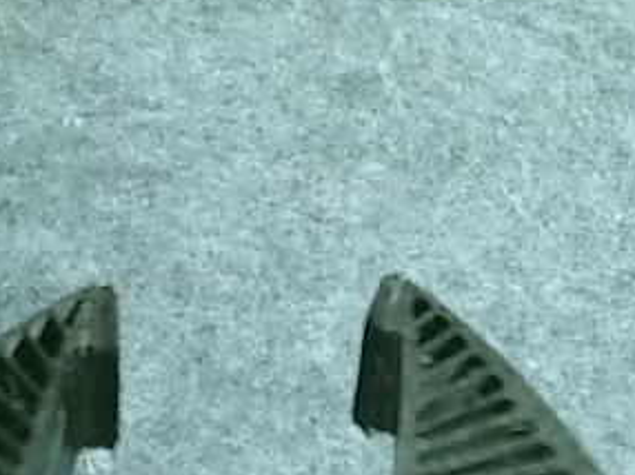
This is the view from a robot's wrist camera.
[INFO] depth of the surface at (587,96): 0.257 meters
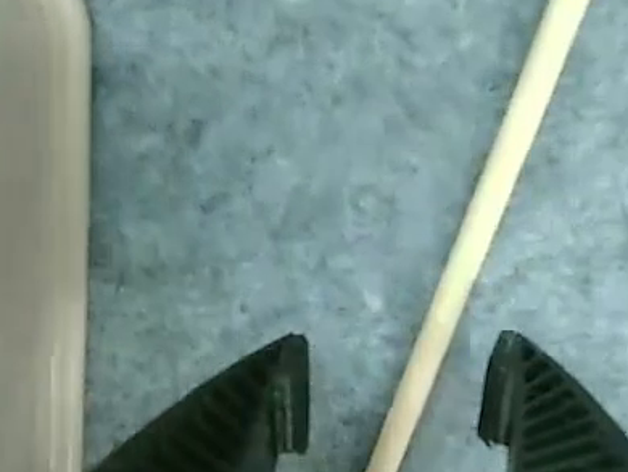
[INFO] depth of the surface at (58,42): 0.118 meters
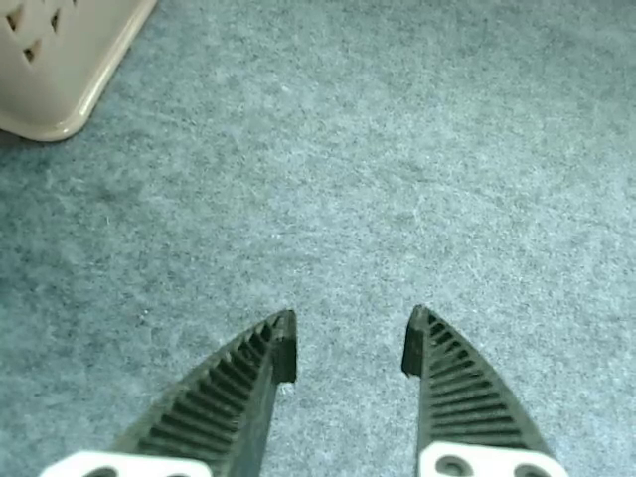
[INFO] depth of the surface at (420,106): 0.264 meters
